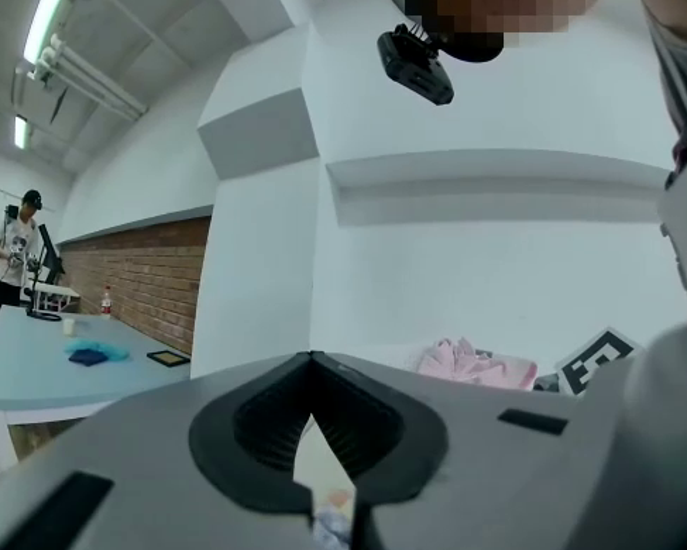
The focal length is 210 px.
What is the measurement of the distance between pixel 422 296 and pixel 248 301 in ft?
1.59

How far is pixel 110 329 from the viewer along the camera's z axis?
29.21 inches

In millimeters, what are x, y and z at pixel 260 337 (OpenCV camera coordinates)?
(-206, 164, 510)

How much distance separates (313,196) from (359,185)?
0.23m

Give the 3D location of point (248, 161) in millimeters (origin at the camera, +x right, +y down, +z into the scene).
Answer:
(-293, -362, 574)

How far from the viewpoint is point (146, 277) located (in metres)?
0.94

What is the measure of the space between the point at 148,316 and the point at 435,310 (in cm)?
136.2

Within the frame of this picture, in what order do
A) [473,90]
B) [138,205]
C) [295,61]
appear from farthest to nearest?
[138,205] > [473,90] > [295,61]

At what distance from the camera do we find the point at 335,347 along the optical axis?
0.64m

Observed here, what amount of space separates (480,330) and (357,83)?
0.87 meters

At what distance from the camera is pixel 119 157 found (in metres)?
1.15

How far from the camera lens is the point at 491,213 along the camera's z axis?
59.6 centimetres

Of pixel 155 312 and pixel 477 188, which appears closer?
pixel 477 188

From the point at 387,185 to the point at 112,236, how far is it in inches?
84.25

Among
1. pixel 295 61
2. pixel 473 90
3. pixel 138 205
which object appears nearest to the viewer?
pixel 295 61

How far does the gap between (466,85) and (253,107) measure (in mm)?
667

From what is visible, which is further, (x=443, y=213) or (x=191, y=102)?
(x=191, y=102)

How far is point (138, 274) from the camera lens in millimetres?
966

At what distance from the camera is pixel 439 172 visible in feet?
1.97

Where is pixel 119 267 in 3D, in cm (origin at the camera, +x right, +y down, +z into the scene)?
(-161.9, -0.8, 104.9)

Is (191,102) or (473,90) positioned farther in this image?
(191,102)

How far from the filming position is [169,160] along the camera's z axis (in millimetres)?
855

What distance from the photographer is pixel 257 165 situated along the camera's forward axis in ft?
1.91
